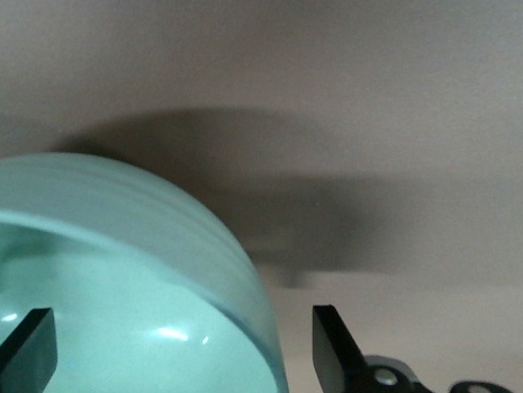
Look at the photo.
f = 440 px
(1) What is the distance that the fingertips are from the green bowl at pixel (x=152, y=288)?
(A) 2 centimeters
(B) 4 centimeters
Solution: (A) 2 centimeters
